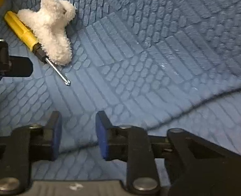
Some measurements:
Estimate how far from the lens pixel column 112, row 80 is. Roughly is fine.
26 centimetres from the camera.
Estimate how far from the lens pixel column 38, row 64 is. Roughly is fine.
27 centimetres from the camera.
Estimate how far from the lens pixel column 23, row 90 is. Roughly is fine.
24 centimetres from the camera.
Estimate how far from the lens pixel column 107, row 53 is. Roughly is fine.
28 centimetres from the camera.
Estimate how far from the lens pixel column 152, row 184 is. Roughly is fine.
6 centimetres from the camera.
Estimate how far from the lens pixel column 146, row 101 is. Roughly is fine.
24 centimetres from the camera.
